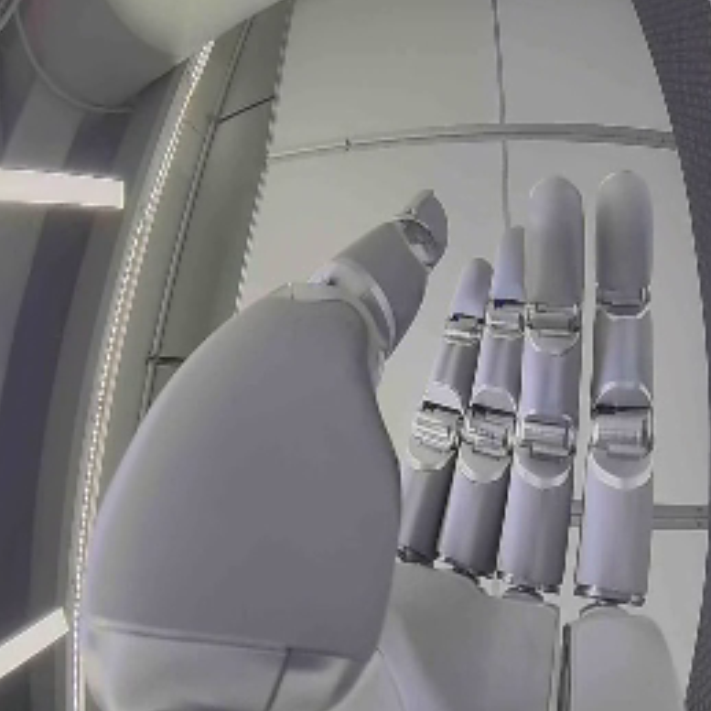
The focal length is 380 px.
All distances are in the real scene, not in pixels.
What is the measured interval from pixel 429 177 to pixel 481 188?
15.6cm

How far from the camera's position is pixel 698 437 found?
2.289 ft

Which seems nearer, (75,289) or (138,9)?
(138,9)

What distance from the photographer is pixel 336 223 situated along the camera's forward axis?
113.9 cm

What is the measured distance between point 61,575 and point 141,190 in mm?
1285

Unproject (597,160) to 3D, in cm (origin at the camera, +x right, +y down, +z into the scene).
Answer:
(65.7, -42.4, 83.9)

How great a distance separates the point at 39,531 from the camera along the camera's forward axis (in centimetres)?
122.2

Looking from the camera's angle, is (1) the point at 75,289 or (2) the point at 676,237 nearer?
(2) the point at 676,237

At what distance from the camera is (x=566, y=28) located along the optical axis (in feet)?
2.904

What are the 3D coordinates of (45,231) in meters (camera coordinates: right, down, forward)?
(-1.425, -0.444, 1.338)

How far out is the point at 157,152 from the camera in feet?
4.456

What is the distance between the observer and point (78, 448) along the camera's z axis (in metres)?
1.232

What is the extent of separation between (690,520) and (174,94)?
85.05 inches

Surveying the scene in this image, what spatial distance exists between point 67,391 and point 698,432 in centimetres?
217.2

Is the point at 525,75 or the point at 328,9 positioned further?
the point at 328,9

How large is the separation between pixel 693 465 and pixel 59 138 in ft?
8.588

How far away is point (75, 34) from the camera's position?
1.063 metres

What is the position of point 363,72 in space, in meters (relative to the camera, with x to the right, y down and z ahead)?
(0.026, -0.796, 1.174)

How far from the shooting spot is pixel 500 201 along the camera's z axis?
936 millimetres

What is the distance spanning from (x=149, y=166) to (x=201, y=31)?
1.609 ft

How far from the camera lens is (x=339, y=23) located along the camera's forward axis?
126.3 cm
